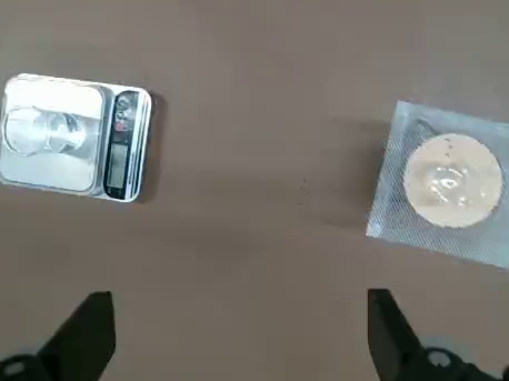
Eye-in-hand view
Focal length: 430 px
The round tan disc sits 14.8 inches from the camera.
Compared with the jaws, the round tan disc is off to the right.
